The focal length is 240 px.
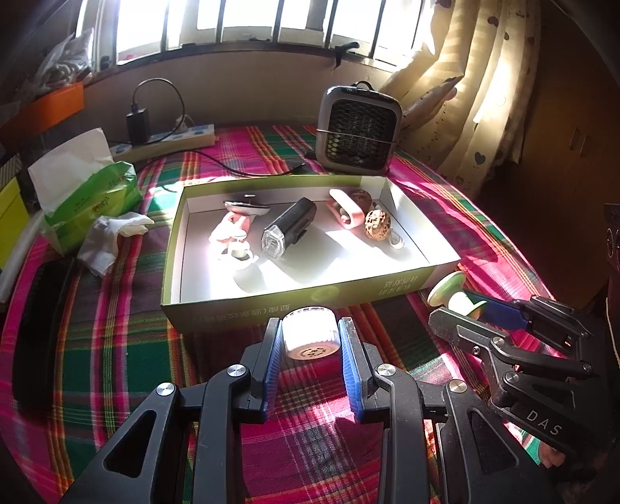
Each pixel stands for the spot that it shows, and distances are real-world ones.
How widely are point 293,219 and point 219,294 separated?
8.9 cm

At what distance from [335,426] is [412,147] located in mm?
840

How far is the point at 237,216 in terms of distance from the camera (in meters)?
0.21

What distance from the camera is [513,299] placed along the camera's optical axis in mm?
215

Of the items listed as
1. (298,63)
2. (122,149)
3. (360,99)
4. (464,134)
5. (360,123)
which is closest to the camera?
(360,99)

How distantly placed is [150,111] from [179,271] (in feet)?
1.67

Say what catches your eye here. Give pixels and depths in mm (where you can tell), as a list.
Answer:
- grey mini heater (357, 128): 291 mm
- black brush (39, 330)
- tissue pack (85, 193)
- pink clip (344, 213): 250 mm
- green cardboard box (271, 310): 149 mm
- black bike light (288, 229): 198 mm

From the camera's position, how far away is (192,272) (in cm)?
18.2

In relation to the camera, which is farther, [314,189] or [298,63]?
[298,63]

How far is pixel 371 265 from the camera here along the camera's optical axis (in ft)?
0.71

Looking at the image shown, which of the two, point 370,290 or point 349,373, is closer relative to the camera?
point 349,373

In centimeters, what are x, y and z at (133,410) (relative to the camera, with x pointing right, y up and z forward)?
(-11.7, -9.7, 10.3)

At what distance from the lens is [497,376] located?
2.86 inches

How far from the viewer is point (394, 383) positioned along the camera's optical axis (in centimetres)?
7.1

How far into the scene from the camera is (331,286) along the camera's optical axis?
15.0cm

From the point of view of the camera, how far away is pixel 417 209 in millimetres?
236

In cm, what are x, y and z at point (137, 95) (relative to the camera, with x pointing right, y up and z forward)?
(-40.5, 39.8, 34.4)

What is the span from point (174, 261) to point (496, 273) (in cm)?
35.7
